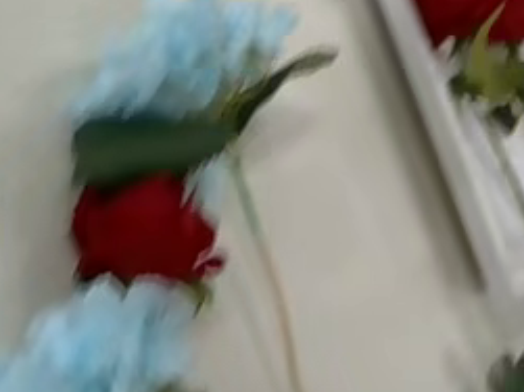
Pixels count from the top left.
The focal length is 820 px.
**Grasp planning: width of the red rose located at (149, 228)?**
5.1 cm.

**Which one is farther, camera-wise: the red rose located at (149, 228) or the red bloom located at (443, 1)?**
The red bloom.

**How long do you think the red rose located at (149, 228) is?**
7.8 cm.

